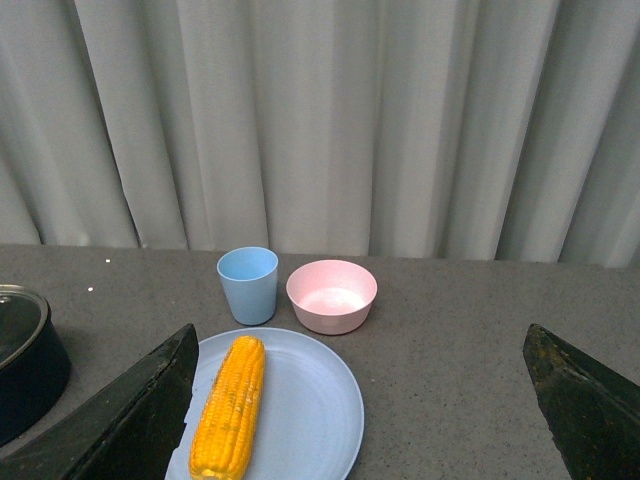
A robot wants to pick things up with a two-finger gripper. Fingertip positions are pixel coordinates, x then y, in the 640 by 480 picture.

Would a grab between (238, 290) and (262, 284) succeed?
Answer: No

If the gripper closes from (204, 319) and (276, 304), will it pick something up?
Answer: No

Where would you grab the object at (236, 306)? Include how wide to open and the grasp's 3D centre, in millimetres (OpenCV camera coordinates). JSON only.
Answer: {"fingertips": [[219, 301], [286, 287]], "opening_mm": 86, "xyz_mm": [-84, 62, 501]}

